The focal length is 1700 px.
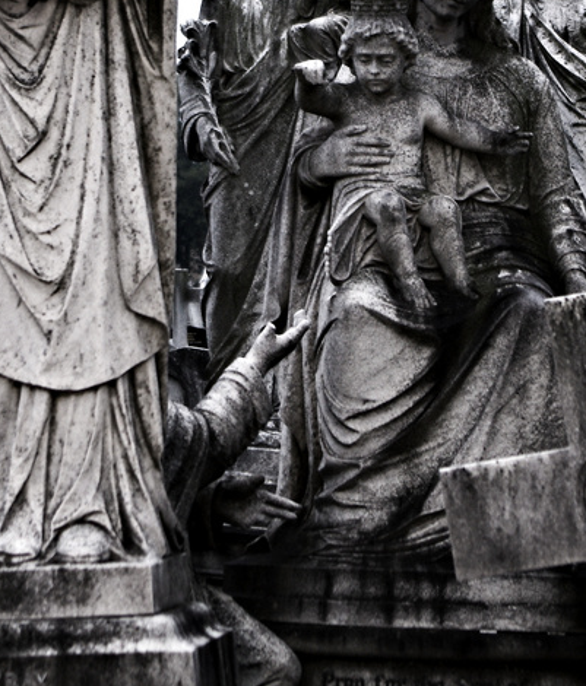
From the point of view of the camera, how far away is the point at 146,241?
455 cm

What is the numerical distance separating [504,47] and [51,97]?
224 centimetres

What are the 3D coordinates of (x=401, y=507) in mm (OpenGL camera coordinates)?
(359, -545, -5670)

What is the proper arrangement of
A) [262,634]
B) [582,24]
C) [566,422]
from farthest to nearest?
[582,24] > [262,634] > [566,422]

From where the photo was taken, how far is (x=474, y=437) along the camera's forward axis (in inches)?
224

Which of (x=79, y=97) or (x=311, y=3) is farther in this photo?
(x=311, y=3)

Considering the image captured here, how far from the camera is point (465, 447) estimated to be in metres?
5.70

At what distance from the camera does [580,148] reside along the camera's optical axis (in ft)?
25.5

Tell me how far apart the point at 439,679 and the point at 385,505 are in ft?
2.00

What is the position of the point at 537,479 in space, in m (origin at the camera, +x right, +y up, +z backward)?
(0.63, -0.35, -4.43)

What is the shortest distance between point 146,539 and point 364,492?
54.8 inches

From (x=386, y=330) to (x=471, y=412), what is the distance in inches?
15.6

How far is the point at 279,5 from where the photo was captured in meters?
8.73

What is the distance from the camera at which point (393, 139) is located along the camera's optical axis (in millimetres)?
5983

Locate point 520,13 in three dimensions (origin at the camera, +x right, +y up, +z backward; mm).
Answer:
(1066, 1540, -7896)

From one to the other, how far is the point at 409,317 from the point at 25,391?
1701 mm

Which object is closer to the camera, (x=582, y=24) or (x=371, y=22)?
(x=371, y=22)

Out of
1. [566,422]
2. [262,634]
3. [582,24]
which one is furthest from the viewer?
[582,24]

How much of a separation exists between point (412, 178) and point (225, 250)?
2.80 meters

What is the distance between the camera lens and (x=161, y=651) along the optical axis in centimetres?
423

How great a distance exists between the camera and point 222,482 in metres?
5.37

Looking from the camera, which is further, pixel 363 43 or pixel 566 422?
pixel 363 43

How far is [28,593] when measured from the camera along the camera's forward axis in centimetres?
435
